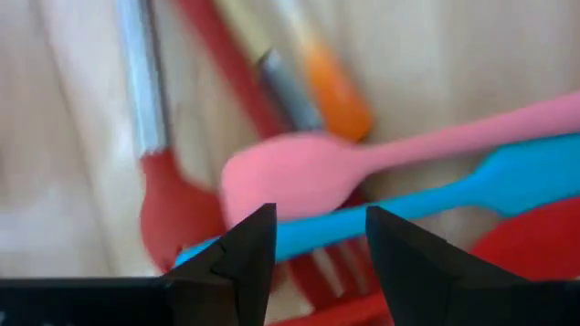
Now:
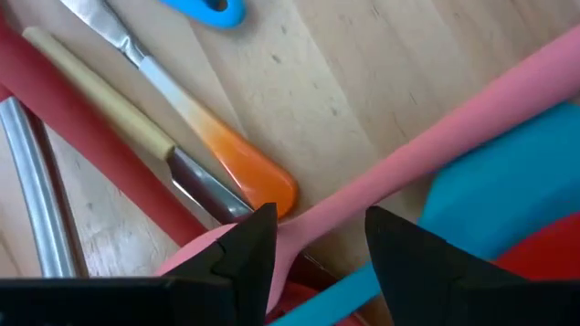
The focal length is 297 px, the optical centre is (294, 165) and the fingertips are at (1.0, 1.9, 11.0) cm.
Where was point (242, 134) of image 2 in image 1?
[339, 59]
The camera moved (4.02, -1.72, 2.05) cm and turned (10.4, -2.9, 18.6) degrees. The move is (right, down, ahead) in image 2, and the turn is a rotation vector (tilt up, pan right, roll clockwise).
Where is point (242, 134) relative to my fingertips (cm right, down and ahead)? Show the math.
Match in image 1: (339, 59)
Lens distortion: small
Corrected for the turn = (339, 59) rotated by (-10.4, 2.9, -18.6) degrees = (325, 105)
Disparity in x = 325 - 242 = 83 px
Pixels from centre = 325 - 294 = 31 px
Depth = (focal length · move right - pixels from centre · move ahead) / disparity = (297 · 4.02 - 31 · 2.05) / 83 = (1193.94 - 63.55) / 83 = 1130.39 / 83 = 13.6 cm
Right of the camera = (x - centre x) · depth / focal length = (242 - 294) · 13.6 / 297 = -2.4 cm
Down from the camera = (y - centre y) · depth / focal length = (134 - 165) · 13.6 / 297 = -1.4 cm
From the fingertips = (right, down, depth) - fingertips = (-2.4, -1.4, 13.6) - (1.0, 1.9, 11.0) = (-3.4, -3.3, 2.6) cm
Between the fingers? no
